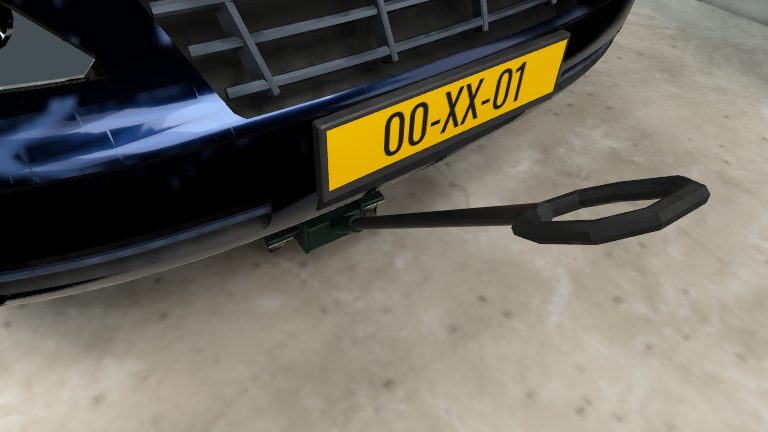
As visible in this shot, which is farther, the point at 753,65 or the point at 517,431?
the point at 753,65

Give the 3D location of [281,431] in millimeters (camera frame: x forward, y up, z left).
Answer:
(1087, -450, 214)

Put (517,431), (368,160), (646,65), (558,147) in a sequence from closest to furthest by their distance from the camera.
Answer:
(368,160) → (517,431) → (558,147) → (646,65)

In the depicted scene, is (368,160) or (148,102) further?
(368,160)

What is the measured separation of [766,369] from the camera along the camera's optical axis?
48.63 inches

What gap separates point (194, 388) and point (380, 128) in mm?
764

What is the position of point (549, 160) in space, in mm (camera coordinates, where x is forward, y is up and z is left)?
(1805, 193, -574)

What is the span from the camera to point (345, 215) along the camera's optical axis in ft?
4.579

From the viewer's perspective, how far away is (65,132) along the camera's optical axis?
596mm

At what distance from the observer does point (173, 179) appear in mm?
648

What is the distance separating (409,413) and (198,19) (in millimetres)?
870

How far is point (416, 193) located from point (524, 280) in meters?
0.444

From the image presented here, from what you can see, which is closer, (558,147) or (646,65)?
(558,147)

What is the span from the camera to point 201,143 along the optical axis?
64.8 cm

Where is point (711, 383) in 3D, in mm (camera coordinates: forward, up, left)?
(1203, -387, -758)

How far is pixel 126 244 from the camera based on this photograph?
29.48 inches

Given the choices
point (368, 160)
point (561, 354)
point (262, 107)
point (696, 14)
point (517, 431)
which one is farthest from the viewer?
point (696, 14)

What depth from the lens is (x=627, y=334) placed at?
1293 mm

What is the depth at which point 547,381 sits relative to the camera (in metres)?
1.192

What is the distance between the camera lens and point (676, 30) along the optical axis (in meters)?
2.642

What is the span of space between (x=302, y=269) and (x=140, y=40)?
0.881m

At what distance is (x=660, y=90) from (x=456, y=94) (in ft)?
5.761

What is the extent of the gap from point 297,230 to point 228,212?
568 millimetres
